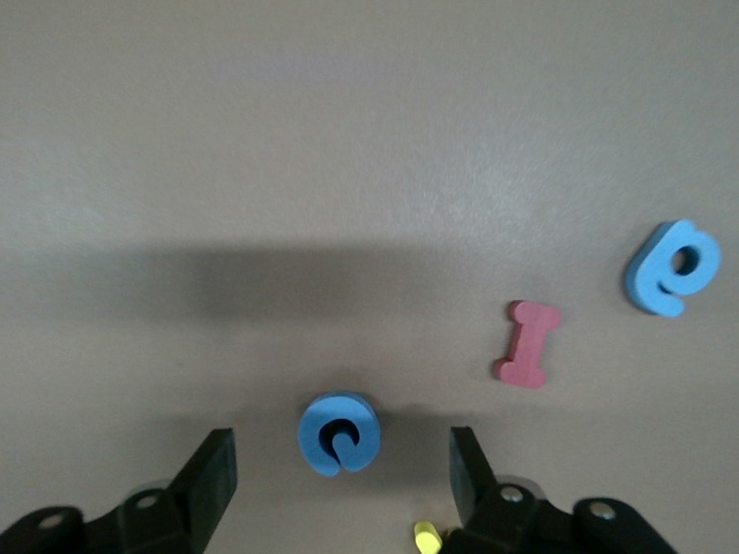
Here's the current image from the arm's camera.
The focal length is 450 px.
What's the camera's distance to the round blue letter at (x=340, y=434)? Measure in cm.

17.2 centimetres

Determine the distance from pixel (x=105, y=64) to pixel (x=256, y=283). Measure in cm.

10.0 centimetres

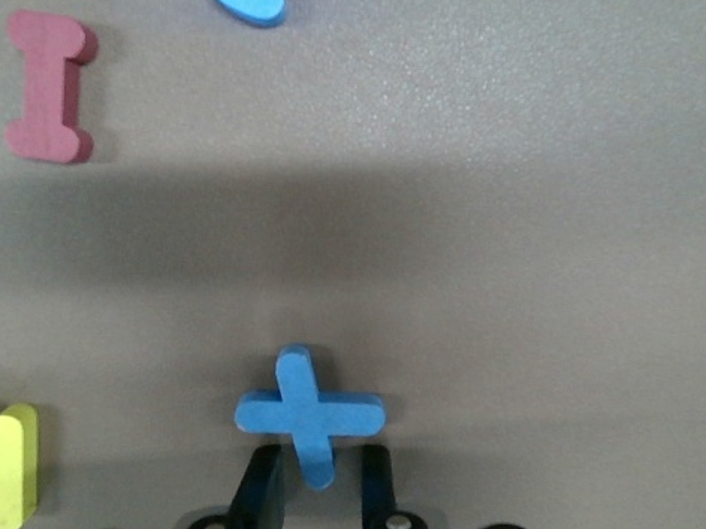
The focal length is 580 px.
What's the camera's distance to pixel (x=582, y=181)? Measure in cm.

14.0 centimetres

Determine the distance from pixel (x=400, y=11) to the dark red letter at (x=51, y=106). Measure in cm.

8.2 centimetres

